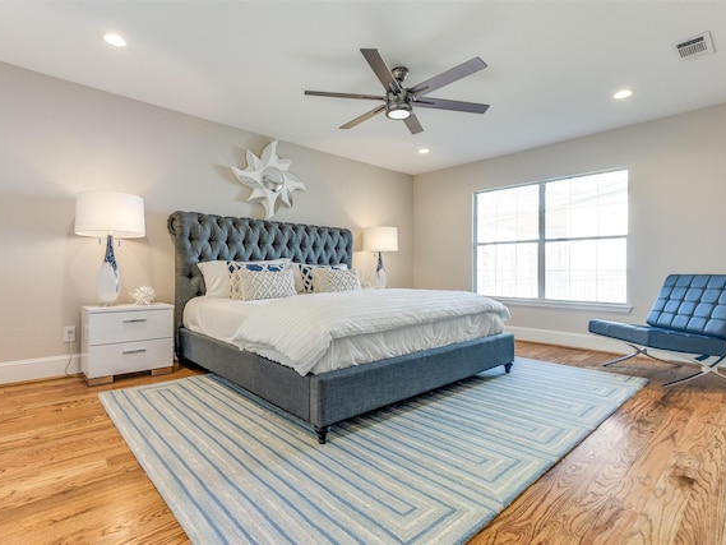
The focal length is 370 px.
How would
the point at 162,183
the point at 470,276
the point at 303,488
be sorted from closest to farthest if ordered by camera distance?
the point at 303,488
the point at 162,183
the point at 470,276

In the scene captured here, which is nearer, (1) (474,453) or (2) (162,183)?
(1) (474,453)

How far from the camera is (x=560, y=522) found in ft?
4.66

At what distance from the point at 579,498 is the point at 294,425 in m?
1.45

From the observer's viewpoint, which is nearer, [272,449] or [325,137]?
[272,449]

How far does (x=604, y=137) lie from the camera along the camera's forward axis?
173 inches

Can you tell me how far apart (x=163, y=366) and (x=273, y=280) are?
4.00 feet

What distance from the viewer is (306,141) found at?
14.8 ft

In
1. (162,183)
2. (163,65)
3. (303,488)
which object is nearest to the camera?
(303,488)

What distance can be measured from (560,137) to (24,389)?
19.2ft

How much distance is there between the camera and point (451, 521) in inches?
54.5

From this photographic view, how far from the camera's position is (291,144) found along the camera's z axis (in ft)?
15.1

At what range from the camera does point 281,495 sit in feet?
4.96

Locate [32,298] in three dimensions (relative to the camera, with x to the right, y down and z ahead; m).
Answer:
(-2.69, 0.21, 2.89)

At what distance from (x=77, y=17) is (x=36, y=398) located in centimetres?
258

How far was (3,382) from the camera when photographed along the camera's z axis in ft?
9.07

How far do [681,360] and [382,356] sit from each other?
3.56m

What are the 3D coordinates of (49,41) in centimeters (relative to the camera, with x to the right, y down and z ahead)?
(-221, -162, 251)

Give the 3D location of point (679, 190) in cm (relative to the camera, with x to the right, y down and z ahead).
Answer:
(325, -84, 391)

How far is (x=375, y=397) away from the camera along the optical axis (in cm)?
218

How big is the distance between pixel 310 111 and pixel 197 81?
1.06m

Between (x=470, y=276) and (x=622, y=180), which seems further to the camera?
(x=470, y=276)

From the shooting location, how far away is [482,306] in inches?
121
